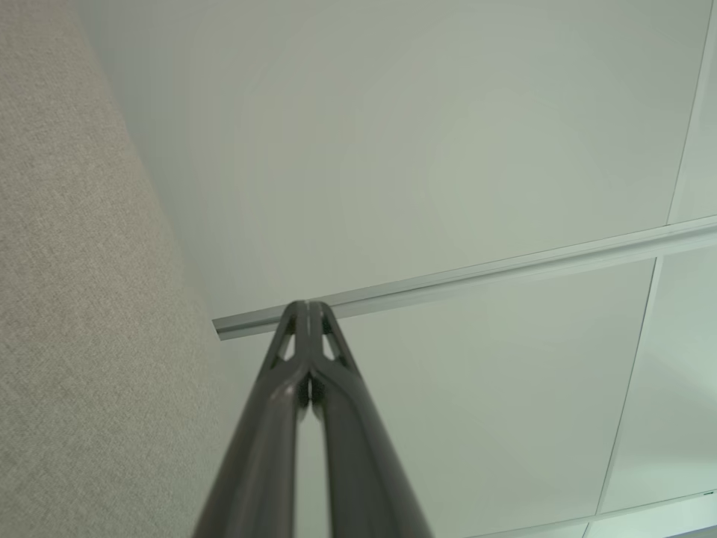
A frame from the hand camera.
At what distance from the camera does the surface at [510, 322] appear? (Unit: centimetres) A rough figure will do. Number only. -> 64
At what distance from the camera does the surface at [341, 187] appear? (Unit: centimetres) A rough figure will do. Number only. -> 52
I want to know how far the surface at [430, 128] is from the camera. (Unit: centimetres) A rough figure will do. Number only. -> 49
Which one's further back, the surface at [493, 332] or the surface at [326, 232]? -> surface at [493, 332]
